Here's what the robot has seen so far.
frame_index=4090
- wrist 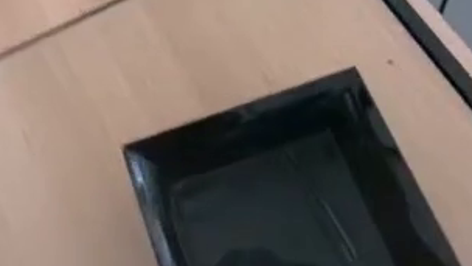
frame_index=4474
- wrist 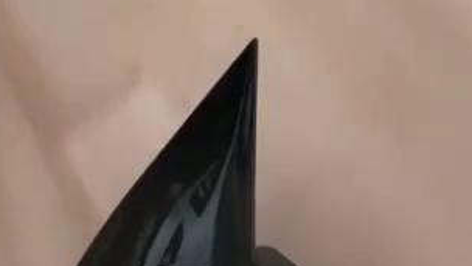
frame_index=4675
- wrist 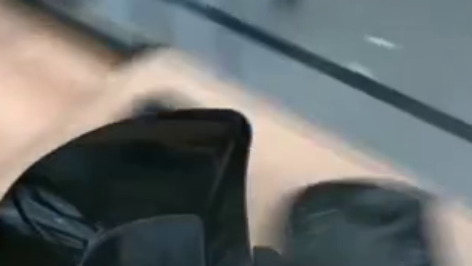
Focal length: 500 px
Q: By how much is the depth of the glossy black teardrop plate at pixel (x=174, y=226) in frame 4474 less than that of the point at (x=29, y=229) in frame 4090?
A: 3.3 centimetres
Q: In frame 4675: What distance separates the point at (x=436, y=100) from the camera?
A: 162.9 centimetres
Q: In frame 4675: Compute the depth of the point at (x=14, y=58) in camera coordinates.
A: 45.4 centimetres
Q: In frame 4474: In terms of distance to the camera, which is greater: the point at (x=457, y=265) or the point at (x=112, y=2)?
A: the point at (x=112, y=2)
